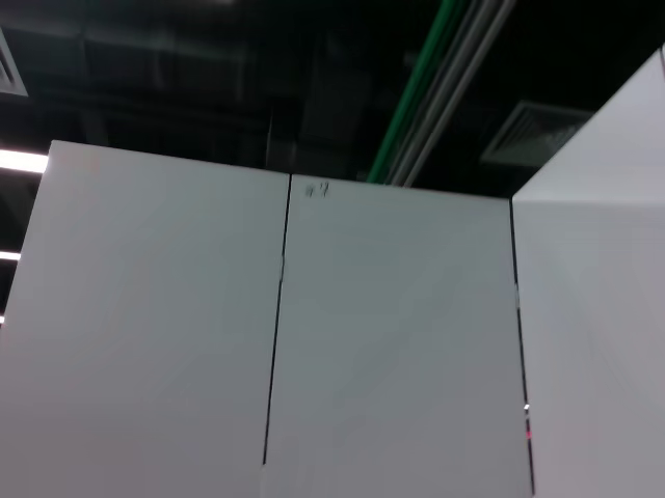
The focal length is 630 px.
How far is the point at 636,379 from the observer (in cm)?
69.9

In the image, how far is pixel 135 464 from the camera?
31.73 inches

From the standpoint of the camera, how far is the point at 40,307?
841mm

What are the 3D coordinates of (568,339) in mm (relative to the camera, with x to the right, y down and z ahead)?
(298, 116, 824)

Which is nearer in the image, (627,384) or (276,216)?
(627,384)

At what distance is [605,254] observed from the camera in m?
0.771

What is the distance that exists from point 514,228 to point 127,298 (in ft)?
1.921

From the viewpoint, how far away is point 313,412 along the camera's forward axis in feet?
2.820

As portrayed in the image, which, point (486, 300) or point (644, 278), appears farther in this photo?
point (486, 300)

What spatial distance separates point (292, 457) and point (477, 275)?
0.377 meters

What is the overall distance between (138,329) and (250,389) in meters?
0.172

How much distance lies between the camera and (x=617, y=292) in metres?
0.742

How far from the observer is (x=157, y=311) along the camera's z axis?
0.866 m

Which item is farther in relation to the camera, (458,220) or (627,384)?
(458,220)

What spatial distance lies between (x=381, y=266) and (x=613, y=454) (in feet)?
1.272

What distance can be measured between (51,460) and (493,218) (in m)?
0.702

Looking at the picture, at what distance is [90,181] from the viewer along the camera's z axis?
90.3cm

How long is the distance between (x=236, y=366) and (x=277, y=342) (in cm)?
6.5

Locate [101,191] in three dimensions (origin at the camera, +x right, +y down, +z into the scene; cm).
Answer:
(-33.9, -8.4, 90.1)

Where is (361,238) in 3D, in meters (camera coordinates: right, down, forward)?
(0.032, -0.019, 0.941)

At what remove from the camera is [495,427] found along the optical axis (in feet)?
2.921
